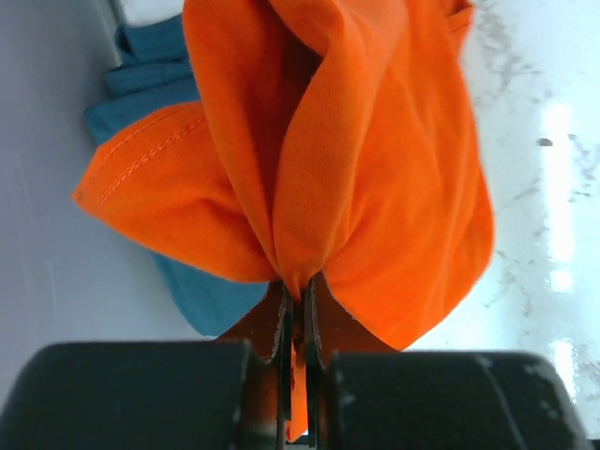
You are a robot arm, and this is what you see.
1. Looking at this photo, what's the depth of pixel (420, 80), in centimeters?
Close to 21.7 centimeters.
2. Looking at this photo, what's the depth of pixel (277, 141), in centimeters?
Close to 12.4 centimeters.
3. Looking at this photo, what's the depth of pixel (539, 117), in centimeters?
Close to 25.2 centimeters.
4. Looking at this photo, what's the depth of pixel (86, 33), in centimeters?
Close to 30.9 centimeters.
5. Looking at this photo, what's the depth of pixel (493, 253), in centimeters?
Close to 29.3 centimeters.
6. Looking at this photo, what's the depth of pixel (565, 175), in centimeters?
Close to 26.1 centimeters.
